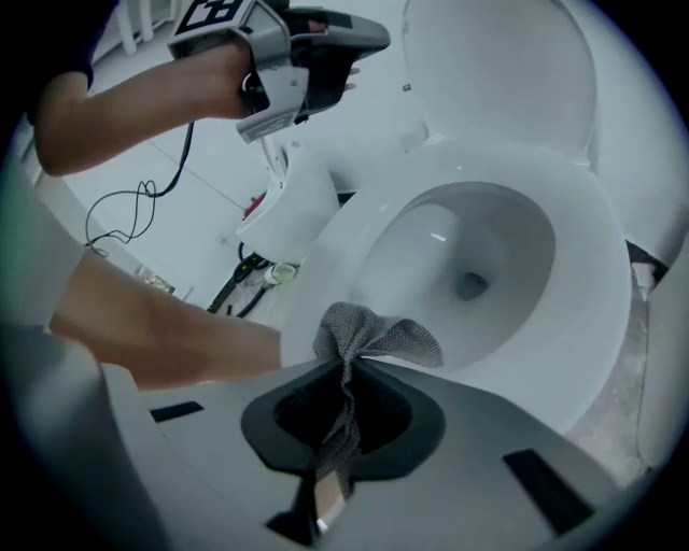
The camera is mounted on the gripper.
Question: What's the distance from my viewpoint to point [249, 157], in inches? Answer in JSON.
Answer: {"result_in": 42.8}

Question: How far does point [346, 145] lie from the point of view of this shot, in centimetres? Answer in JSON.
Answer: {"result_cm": 84.3}

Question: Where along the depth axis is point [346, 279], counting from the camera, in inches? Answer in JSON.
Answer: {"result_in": 8.0}

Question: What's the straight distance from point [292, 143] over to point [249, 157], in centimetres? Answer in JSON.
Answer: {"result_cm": 76.4}

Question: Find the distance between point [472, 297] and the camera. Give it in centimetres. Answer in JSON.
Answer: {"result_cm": 33.7}

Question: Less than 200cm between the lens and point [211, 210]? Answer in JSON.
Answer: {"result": true}

